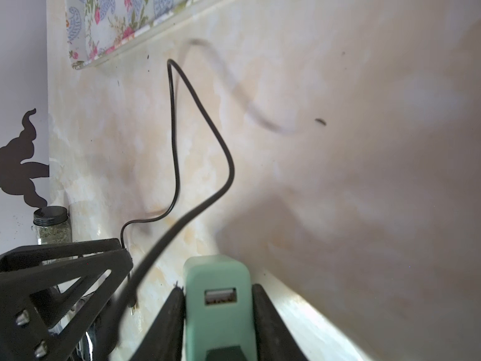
the floral tray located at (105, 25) left or right of hand = left
Vertical direction from the gripper axis to the floral tray in wrist view = up
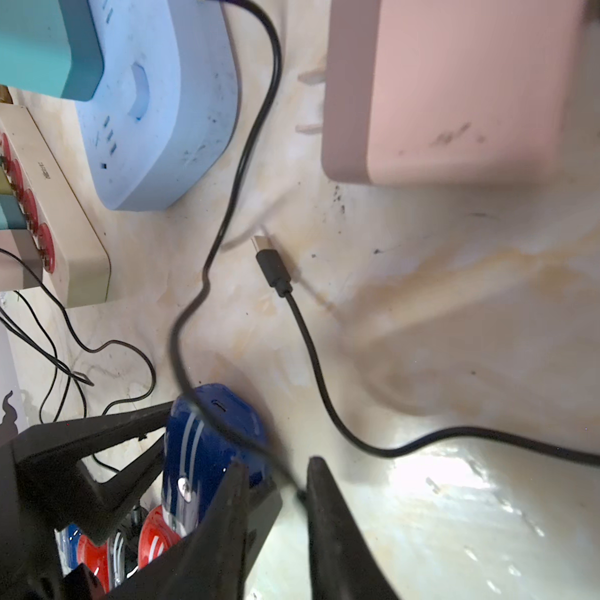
the white power strip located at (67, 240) left or right of hand = left
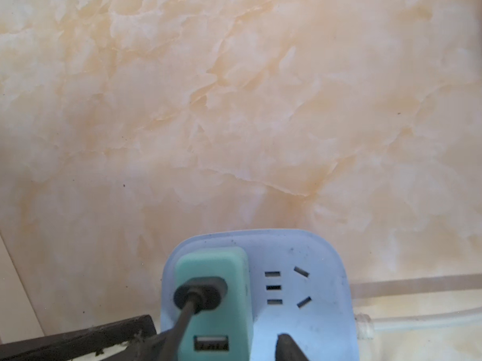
the pale-blue power strip located at (300, 285) left or right of hand = right
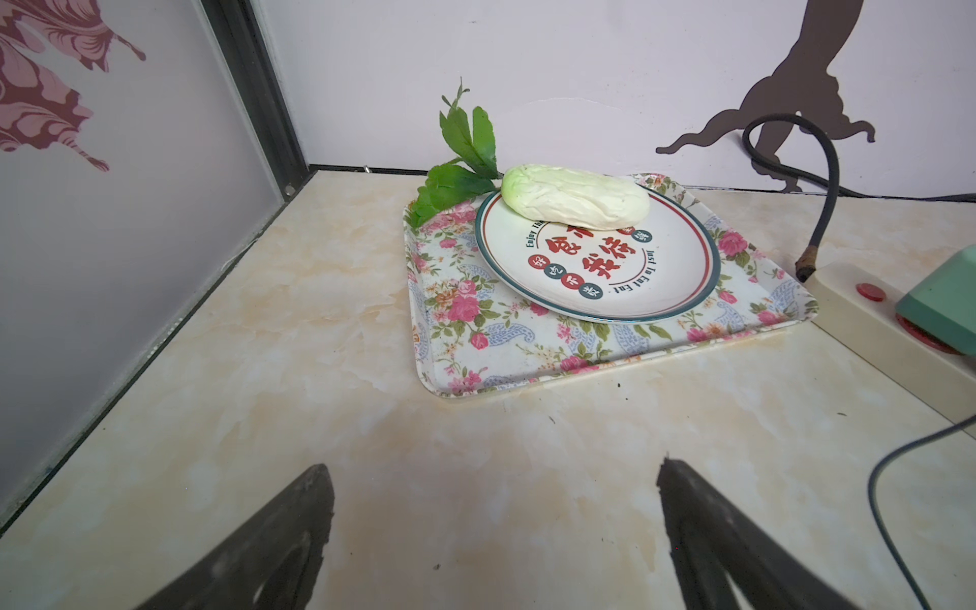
the power strip left or right of hand = right
